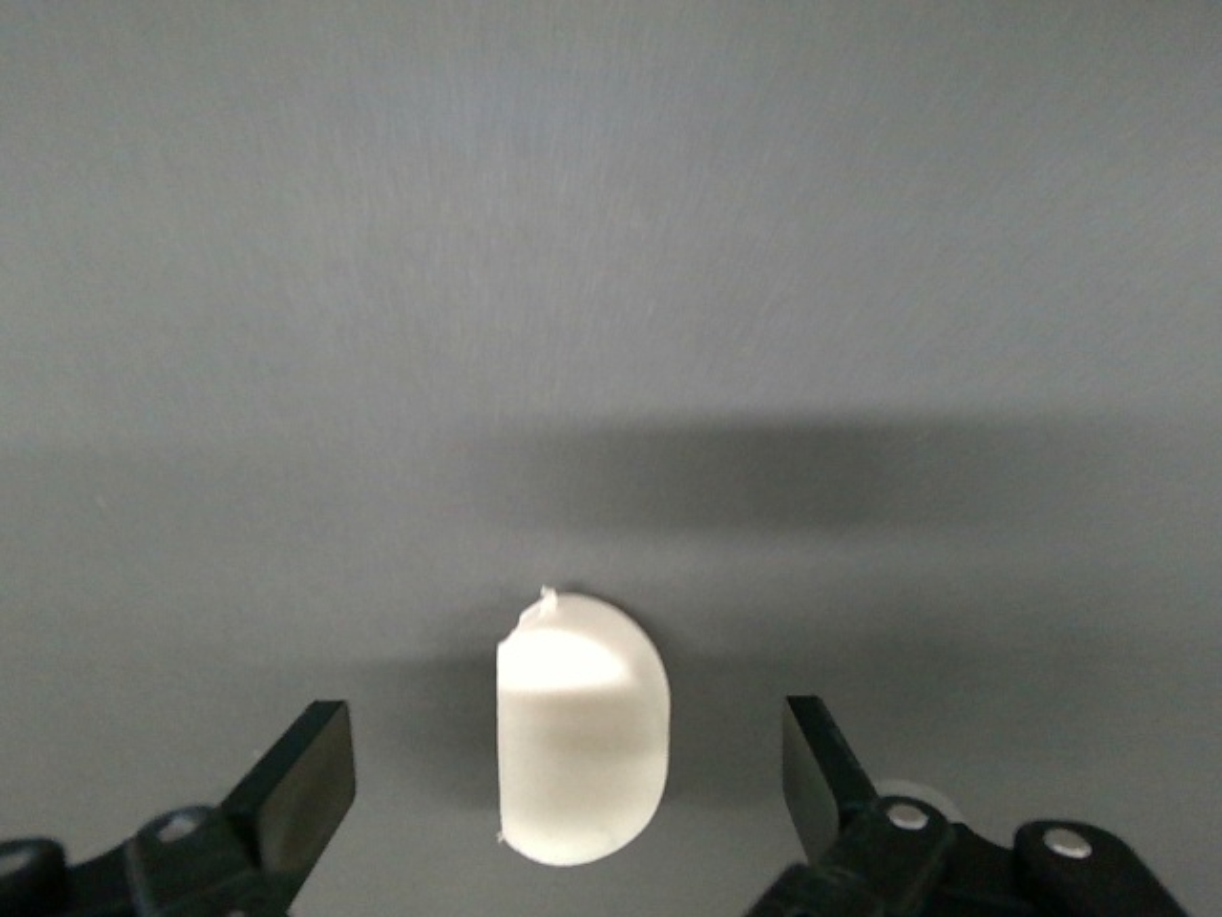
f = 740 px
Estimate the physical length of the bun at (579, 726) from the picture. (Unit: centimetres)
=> 6.7
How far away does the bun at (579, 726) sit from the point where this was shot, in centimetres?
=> 18.2
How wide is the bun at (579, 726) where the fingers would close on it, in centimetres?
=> 4.4
